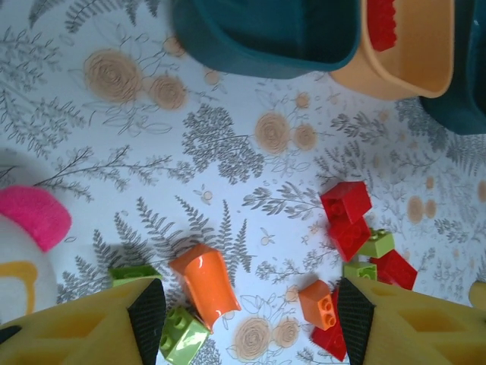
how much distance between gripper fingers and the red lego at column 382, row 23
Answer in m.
I'd put it at 0.377 meters.
